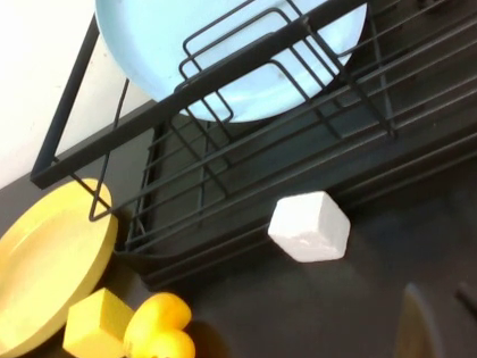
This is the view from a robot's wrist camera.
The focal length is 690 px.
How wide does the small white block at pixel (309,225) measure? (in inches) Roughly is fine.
2in
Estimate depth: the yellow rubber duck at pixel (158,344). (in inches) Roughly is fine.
17in
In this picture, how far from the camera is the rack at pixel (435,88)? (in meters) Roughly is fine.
0.43m
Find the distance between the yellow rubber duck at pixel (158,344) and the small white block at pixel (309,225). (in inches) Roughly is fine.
5in
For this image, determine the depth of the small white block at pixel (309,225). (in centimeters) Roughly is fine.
40cm
